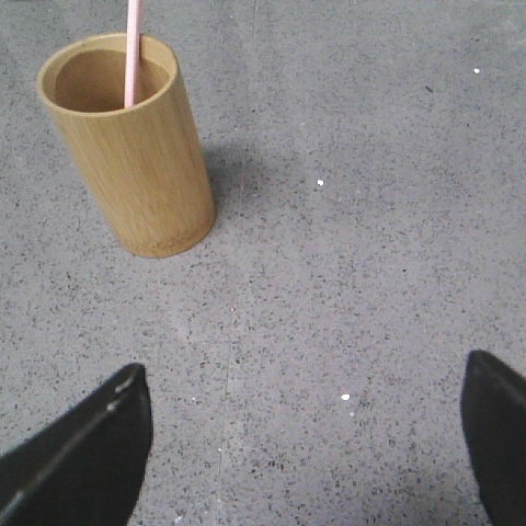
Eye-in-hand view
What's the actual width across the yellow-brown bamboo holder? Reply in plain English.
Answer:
Just about 0.076 m.
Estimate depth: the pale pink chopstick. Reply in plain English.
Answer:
Approximately 0.326 m.
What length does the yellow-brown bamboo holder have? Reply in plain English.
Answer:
Roughly 0.147 m at its longest.
